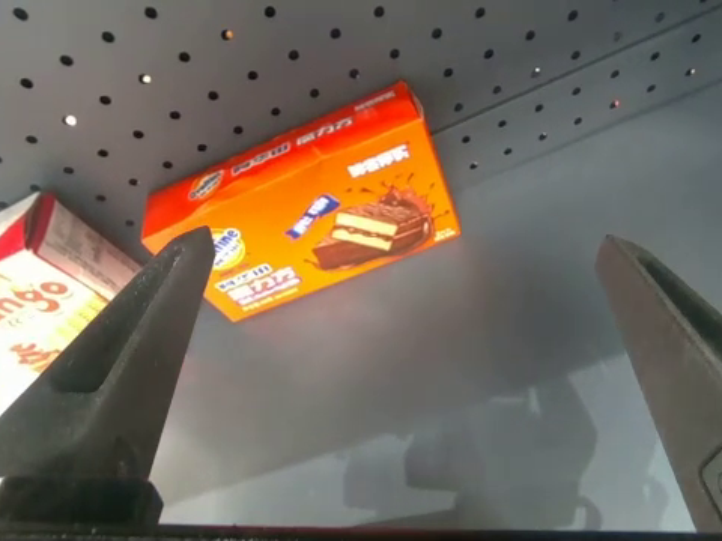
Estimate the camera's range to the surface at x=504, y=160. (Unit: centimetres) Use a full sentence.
Along the camera's viewing axis, the surface at x=504, y=160 is 34.4 centimetres out.
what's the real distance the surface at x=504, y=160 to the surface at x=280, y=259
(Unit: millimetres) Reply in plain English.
Straight-line distance, the surface at x=504, y=160 to the surface at x=280, y=259: 169 millimetres.
